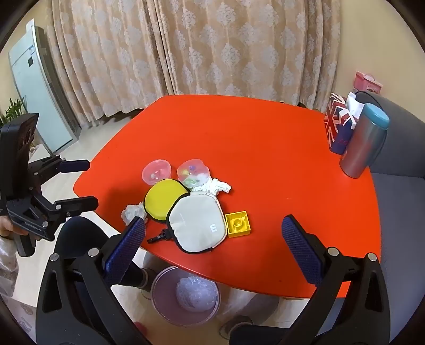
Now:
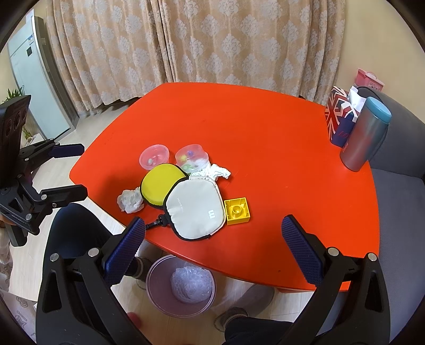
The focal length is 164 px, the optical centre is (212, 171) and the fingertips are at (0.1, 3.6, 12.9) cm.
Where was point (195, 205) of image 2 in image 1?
[197, 220]
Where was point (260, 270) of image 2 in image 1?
[261, 280]
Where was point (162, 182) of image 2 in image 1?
[164, 197]
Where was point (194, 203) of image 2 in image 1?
[196, 217]
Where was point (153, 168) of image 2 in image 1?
[156, 183]
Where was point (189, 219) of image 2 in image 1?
[192, 233]
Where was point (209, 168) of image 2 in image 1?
[211, 183]
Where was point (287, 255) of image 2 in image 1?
[288, 265]
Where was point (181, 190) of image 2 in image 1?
[183, 205]
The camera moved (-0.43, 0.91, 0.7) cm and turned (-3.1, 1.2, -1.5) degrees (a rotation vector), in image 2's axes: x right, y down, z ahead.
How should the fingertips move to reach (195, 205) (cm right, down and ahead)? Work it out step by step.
Match in image 1: (197, 220)
Lens distortion: small
Corrected for the turn = (197, 220) rotated by (3.1, -1.2, 1.5) degrees = (193, 210)
Shift in y = 210 - 205 = 5 px, too small to triangulate
Depth: about 21.4 cm
Right of the camera = (x - centre x) * depth / focal length = (195 - 212) * 21.4 / 164 = -2.2 cm
Down from the camera = (y - centre y) * depth / focal length = (205 - 171) * 21.4 / 164 = 4.4 cm
Offset = (right, down, depth) - fingertips = (-2.2, 4.4, 21.4) - (0.1, 3.6, 12.9) = (-2.3, 0.8, 8.5) cm
Is that point where the fingertips would close? no
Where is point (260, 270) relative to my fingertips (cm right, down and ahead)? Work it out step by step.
Match in image 1: (261, 280)
Lens distortion: too large to triangulate
Depth: about 18.2 cm
Right of the camera: about 6.3 cm
Down from the camera: about 13.1 cm
Offset = (right, down, depth) - fingertips = (6.3, 13.1, 18.2) - (0.1, 3.6, 12.9) = (6.2, 9.5, 5.3) cm
Is that point where the fingertips would close? no
